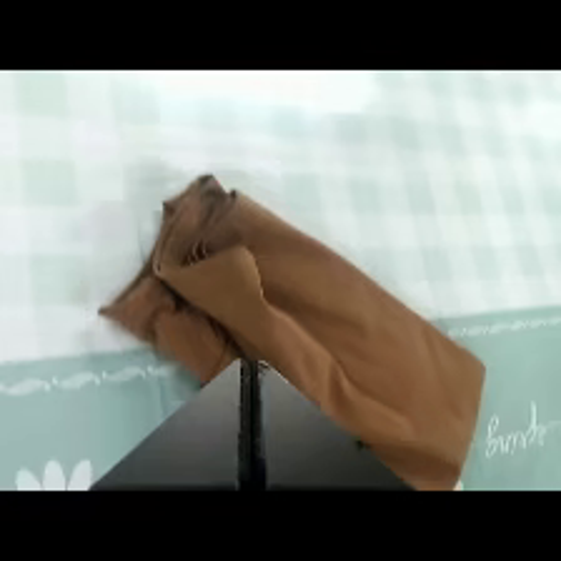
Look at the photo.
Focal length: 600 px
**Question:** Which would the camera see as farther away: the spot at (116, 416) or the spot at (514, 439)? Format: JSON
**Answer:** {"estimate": "spot at (514, 439)"}

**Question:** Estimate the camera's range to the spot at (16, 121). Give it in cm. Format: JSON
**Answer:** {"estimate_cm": 45.4}

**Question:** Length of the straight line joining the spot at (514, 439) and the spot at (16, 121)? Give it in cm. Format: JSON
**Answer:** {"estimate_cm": 54.8}

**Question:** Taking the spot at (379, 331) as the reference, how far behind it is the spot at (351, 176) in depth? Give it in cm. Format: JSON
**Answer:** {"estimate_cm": 8.8}

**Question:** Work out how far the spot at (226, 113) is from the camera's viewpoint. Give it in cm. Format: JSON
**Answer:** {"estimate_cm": 55.1}

